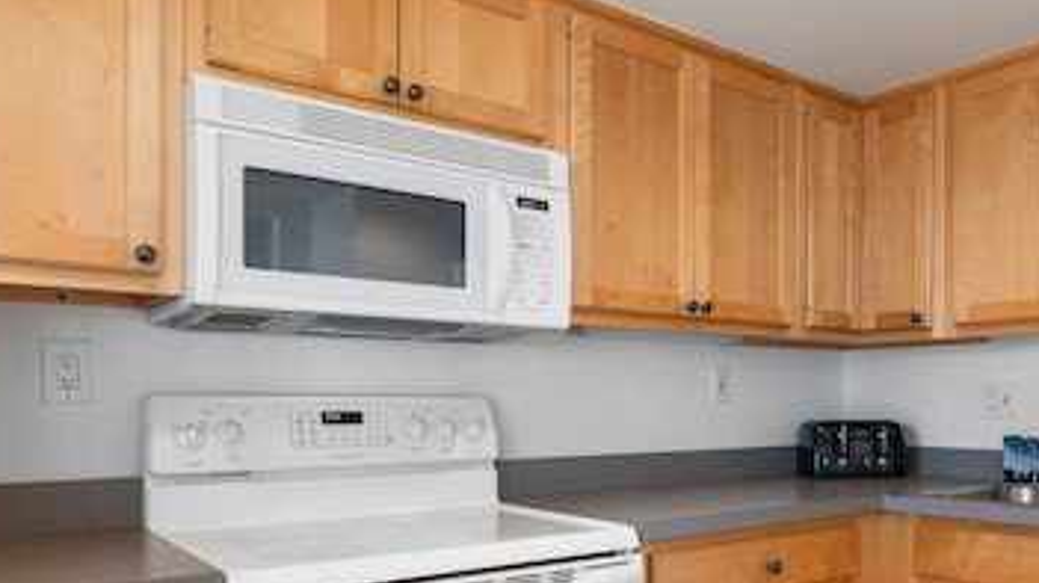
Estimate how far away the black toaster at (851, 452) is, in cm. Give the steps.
Opposite edges: (796, 449), (907, 449)
Real size ≈ 36.2 cm
Size in pixels = 907 - 796 = 111 px
Focal length ≈ 860 px
Depth = focal length * real size / size in pixels = 860 * 36.2 / 111 = 280.5 cm
